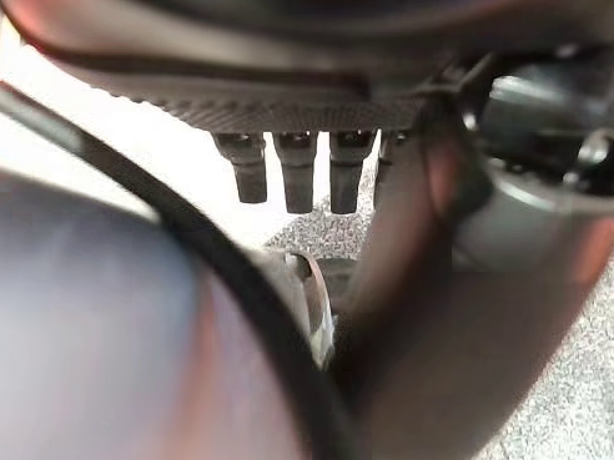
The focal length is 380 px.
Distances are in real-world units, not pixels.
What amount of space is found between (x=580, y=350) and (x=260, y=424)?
1.858 ft

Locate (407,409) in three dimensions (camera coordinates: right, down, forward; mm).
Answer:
(23, 41, 88)

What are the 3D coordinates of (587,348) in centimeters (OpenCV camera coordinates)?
(36.5, 15.4, 49.5)

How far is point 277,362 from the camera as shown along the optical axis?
80 millimetres

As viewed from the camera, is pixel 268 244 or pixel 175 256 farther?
pixel 268 244

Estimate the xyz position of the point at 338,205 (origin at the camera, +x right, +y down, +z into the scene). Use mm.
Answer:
(15, -12, 180)

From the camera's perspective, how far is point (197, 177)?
1.693 ft

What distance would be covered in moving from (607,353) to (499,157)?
1.944ft

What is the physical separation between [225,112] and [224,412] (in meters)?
0.057

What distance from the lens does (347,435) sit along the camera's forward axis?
85mm

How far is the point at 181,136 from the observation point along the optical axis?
20.54 inches

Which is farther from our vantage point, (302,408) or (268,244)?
(268,244)

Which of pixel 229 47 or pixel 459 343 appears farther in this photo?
pixel 459 343

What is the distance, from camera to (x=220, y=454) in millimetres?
67

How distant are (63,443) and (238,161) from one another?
0.353 feet

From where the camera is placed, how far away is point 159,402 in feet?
0.199

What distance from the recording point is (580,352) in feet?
1.617

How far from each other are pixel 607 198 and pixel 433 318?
3.6cm

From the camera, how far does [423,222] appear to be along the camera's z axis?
0.070 m

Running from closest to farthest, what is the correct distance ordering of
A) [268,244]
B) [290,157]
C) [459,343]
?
[459,343] → [290,157] → [268,244]

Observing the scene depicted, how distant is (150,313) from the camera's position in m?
0.065

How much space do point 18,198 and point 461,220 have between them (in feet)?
0.244

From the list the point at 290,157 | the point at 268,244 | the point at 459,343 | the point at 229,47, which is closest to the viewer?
the point at 229,47
